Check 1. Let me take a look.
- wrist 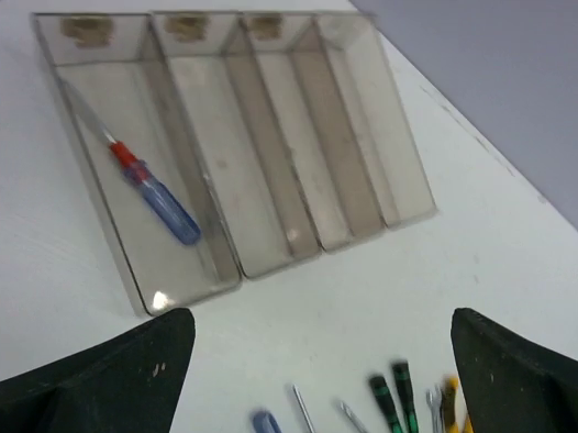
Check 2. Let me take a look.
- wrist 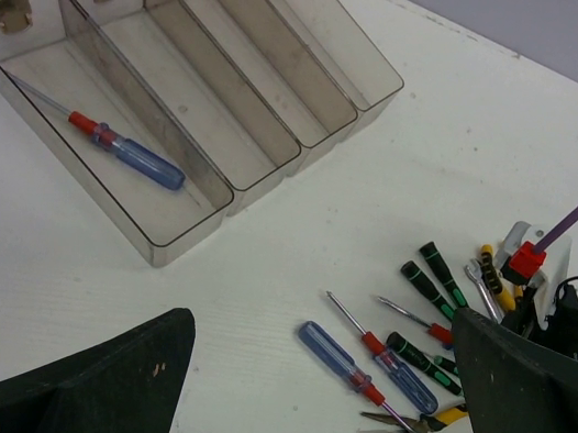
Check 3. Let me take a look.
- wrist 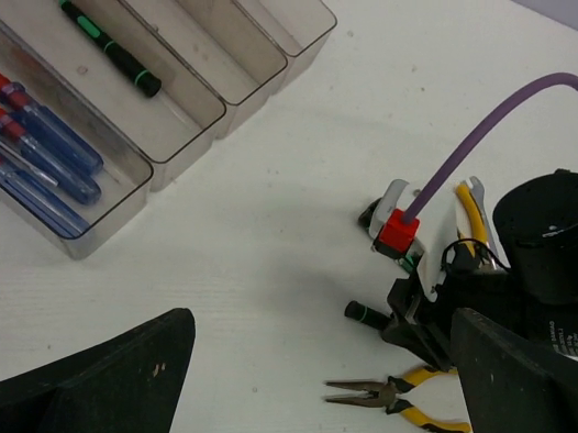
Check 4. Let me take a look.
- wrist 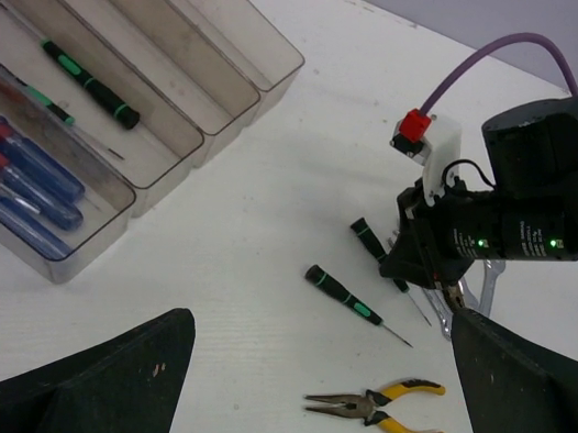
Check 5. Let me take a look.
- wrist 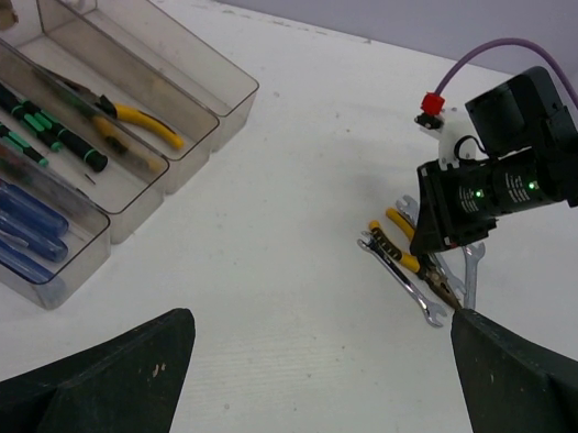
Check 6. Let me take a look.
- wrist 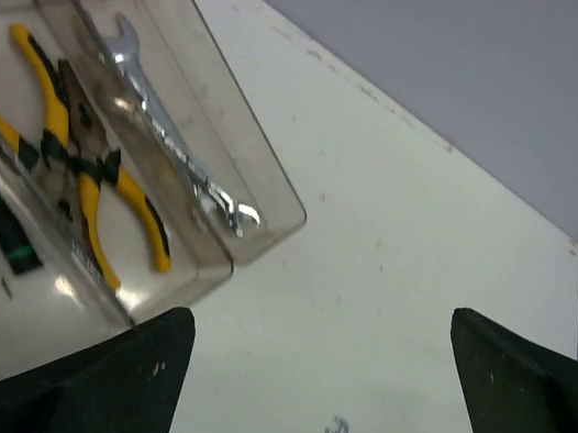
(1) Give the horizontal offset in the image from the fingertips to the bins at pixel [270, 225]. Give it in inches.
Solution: 2.2 inches left
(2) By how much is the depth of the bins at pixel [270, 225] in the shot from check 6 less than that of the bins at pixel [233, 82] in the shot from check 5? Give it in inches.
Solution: 3.8 inches
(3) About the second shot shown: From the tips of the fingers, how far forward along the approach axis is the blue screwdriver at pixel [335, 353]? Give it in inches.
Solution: ~4.2 inches
